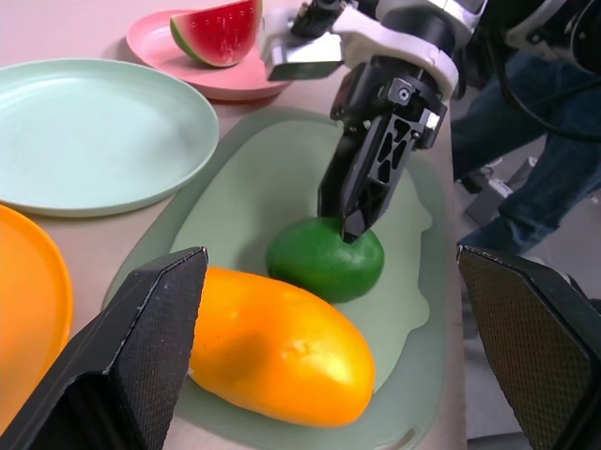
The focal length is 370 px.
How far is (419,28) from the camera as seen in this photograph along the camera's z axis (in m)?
0.199

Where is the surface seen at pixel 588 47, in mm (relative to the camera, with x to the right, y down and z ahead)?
(190, -119, 238)

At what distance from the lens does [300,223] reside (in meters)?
0.196

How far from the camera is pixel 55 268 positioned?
175 millimetres

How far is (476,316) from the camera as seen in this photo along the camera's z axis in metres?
0.096

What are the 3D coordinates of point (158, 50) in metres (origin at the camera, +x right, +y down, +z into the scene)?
(-0.141, -0.178, 0.363)

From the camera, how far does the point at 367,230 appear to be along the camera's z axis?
19.2 cm

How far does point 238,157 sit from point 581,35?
244mm

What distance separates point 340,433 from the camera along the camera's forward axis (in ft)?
0.534

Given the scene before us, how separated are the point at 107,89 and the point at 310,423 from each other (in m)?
0.297

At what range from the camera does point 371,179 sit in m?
0.181

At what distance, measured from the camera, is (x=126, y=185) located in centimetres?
24.0

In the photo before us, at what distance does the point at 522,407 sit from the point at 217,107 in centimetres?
31.1

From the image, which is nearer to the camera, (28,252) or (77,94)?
(28,252)

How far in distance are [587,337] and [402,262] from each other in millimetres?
174

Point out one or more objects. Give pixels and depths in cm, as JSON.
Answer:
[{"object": "mat", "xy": [282, 202], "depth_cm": 24.5}]

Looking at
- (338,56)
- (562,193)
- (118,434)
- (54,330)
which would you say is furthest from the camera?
(562,193)

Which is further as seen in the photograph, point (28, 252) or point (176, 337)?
point (28, 252)
